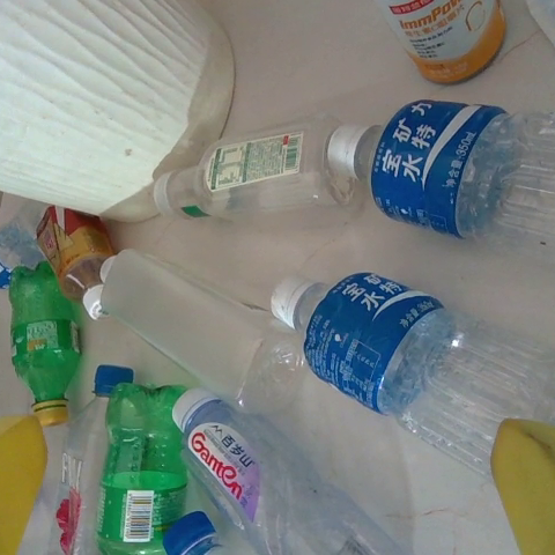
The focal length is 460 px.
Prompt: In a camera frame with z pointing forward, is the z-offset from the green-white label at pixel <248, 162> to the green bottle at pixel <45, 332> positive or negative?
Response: Positive.

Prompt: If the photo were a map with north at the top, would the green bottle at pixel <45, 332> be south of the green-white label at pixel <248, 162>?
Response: Yes.

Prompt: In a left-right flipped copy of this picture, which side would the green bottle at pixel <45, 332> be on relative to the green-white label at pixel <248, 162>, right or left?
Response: Right.

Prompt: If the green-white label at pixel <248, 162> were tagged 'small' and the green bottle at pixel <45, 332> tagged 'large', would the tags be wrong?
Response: No.

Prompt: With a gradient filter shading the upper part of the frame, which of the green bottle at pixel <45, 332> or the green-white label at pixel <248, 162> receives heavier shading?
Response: The green-white label.

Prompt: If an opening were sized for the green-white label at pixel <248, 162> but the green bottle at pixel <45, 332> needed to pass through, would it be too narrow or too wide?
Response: Too narrow.

